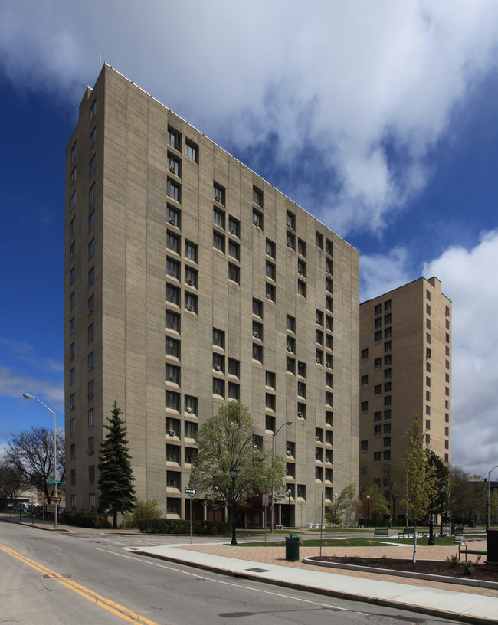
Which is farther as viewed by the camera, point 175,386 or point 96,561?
point 175,386

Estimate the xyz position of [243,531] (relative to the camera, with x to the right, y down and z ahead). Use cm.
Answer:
(-48, 1840, 4666)

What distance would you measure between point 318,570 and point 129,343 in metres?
34.2

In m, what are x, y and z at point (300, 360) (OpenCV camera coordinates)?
(6.74, 6.24, 72.31)

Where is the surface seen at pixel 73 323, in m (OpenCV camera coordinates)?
(-18.14, 1.15, 57.22)

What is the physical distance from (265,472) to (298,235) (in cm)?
4057

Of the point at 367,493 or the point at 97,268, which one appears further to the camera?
the point at 367,493

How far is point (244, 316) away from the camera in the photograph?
63.5 metres

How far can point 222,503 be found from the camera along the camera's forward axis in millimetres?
46094

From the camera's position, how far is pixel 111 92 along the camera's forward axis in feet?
171

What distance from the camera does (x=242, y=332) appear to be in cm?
6281

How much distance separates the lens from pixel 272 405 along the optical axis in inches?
2630

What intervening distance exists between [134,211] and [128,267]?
18.4ft

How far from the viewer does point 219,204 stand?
6241 centimetres

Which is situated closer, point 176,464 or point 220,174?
point 176,464

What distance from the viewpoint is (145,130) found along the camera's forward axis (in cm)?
5481

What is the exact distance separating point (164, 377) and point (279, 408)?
19756 mm

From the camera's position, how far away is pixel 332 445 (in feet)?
252

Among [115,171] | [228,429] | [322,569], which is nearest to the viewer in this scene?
[322,569]

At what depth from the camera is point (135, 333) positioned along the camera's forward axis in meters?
50.4

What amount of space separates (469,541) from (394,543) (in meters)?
12.3

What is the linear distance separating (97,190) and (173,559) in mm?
39457

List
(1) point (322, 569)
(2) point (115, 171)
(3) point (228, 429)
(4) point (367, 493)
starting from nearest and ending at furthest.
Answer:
(1) point (322, 569)
(3) point (228, 429)
(2) point (115, 171)
(4) point (367, 493)
